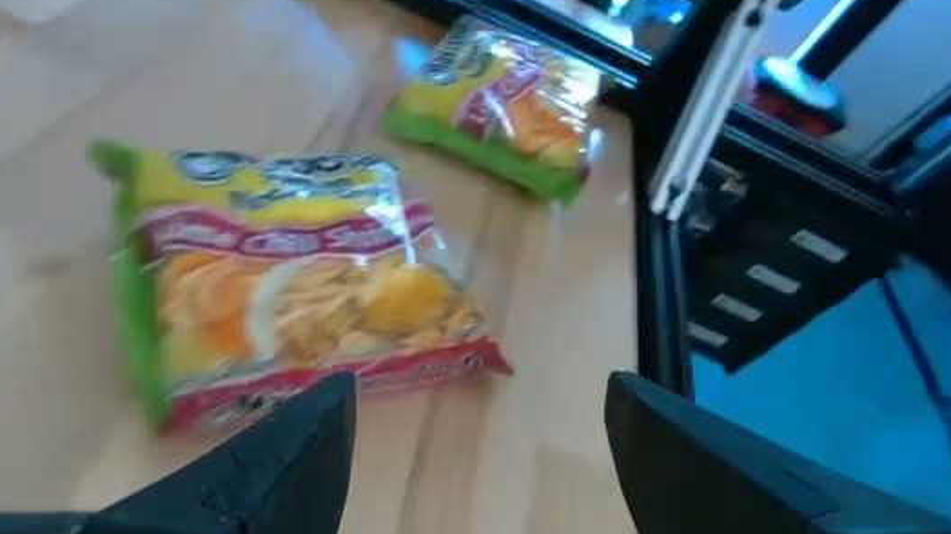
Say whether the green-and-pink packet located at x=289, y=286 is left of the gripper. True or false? True
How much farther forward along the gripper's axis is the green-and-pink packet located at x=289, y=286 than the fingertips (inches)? ~3.5 in
